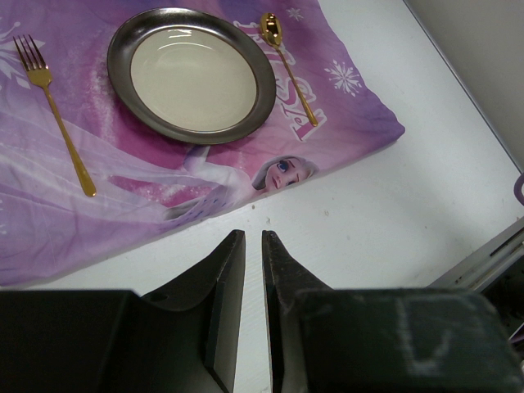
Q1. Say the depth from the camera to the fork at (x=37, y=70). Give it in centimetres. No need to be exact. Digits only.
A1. 37

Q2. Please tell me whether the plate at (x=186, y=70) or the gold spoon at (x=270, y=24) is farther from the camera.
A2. gold spoon

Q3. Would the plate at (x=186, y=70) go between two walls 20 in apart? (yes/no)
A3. yes

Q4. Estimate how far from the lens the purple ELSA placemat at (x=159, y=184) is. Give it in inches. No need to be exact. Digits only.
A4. 15

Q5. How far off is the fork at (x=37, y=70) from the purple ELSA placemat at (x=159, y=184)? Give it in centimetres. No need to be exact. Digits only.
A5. 20

